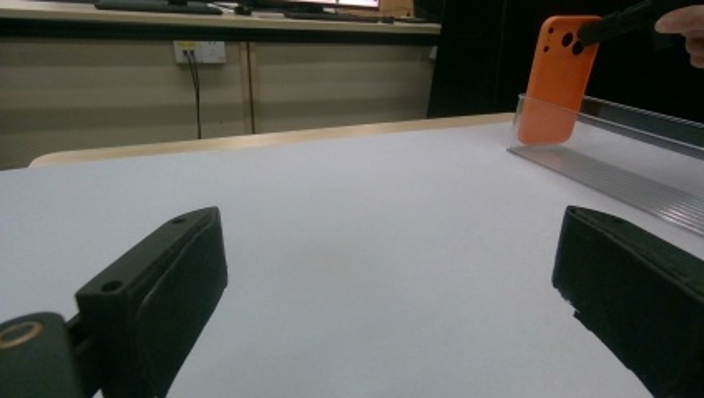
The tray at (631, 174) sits 401 mm from the camera.
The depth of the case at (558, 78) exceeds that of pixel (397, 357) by 251 mm.
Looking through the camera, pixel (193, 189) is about 323 mm away.
